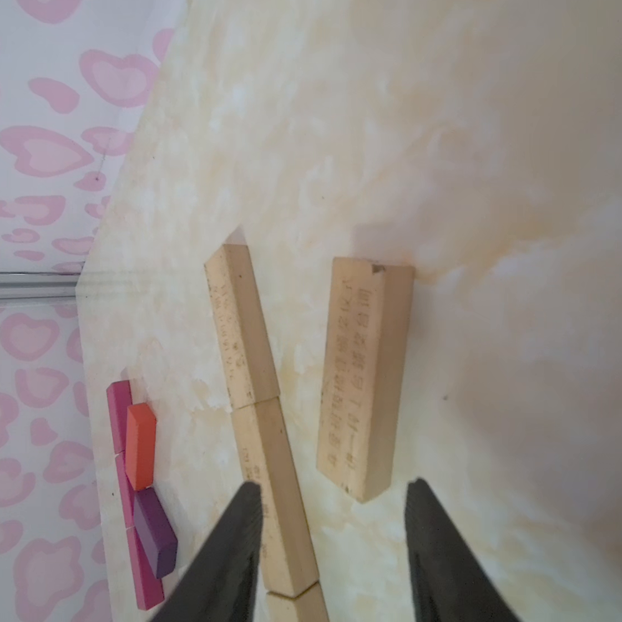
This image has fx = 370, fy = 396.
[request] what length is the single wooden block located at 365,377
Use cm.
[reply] 7.5
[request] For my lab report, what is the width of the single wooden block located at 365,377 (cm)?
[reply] 2.8
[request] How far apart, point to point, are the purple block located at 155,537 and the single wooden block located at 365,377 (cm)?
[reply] 26.5
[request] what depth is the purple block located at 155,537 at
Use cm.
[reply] 28.5
